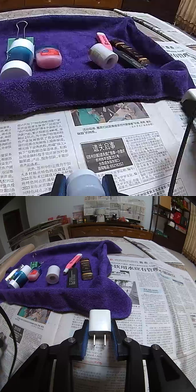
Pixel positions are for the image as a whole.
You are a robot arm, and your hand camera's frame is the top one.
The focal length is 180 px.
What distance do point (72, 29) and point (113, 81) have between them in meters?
0.198

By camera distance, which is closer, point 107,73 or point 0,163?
point 0,163

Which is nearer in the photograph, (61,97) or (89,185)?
(89,185)

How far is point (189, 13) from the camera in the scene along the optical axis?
2.277 metres

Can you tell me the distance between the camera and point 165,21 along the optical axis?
2.530 meters

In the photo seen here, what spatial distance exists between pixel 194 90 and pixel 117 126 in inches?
5.00

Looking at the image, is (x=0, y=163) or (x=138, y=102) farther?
(x=138, y=102)

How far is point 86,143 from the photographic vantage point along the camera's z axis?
15.7 cm

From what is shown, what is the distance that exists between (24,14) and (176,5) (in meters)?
2.732

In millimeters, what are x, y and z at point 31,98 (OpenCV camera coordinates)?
(-63, -1, 161)

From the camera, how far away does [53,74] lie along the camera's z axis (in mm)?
165

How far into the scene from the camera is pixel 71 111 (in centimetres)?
18.3

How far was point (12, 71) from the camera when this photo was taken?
0.164 meters

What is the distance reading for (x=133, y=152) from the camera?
6.35 inches

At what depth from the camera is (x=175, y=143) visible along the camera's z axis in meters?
0.180

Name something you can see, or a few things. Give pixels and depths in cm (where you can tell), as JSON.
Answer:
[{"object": "white tape roll", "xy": [102, 55], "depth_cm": 23.1}, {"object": "binder clip", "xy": [20, 31]}, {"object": "white round cap", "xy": [85, 190], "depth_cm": 9.2}, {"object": "teal-and-white jar", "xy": [18, 58], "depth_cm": 17.8}, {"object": "pink tin", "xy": [48, 57], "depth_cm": 21.6}]

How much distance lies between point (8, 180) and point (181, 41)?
534 millimetres

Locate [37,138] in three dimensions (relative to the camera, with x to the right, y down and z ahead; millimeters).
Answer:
(-55, 35, 150)
